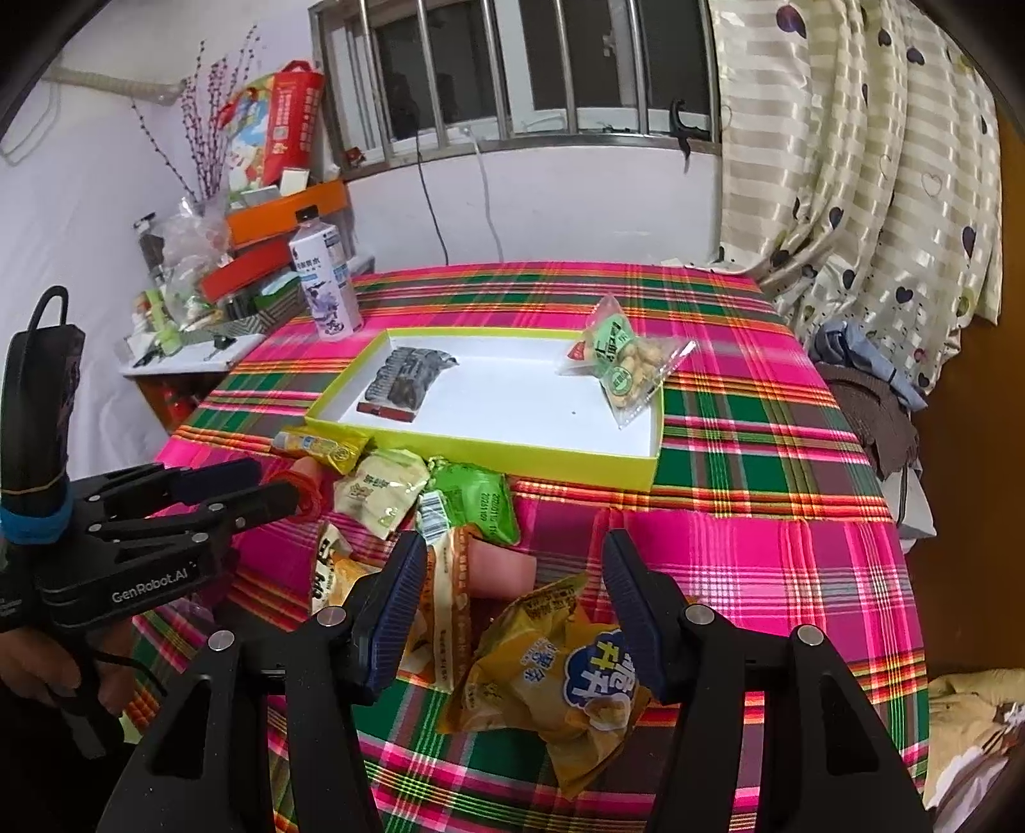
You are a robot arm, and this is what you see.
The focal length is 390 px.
camera depth of the dark snack packet near x=403, y=379 (cm):
34.4
camera depth of the green pea packet near x=476, y=496 (cm):
22.2
camera depth of the yellow chip bag near x=558, y=680 (cm):
12.1
camera depth of the drink bottle near x=328, y=282 (cm):
42.3
